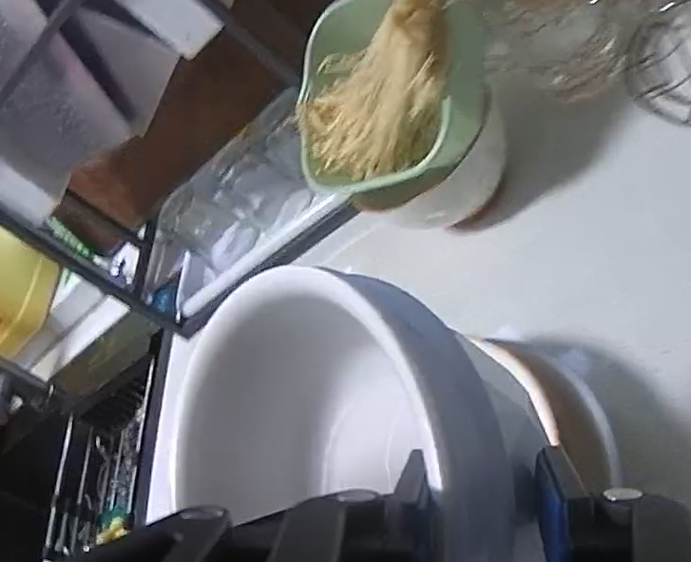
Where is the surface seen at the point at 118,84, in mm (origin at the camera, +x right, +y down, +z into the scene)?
(-179, -149, 512)

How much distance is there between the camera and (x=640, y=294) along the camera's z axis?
1.137ft

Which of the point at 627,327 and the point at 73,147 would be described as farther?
the point at 73,147

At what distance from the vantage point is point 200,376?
0.624ft

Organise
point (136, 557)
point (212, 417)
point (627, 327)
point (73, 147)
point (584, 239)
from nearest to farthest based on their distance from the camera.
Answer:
point (136, 557), point (212, 417), point (627, 327), point (584, 239), point (73, 147)

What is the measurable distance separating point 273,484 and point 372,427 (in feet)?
0.11

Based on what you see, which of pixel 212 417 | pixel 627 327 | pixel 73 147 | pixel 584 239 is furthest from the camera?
pixel 73 147

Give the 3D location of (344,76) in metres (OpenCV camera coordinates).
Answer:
(-0.003, -0.135, 0.456)

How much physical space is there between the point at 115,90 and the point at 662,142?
395mm

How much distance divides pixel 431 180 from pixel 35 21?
0.31 meters

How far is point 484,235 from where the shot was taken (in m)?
0.46

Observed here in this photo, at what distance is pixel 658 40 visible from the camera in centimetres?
42.6

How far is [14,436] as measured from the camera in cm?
98.1

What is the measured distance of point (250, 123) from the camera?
0.61 metres

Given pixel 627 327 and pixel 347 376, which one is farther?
pixel 627 327

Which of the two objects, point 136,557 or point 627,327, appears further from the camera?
point 627,327

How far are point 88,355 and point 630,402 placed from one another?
745 mm

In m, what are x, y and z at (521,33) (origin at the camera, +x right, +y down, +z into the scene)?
(0.108, -0.160, 0.423)

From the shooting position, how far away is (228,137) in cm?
62.8

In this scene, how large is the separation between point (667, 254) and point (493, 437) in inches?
10.44

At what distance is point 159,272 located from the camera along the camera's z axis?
0.75 meters

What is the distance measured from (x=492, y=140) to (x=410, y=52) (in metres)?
0.09

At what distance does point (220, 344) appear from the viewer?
0.19 m
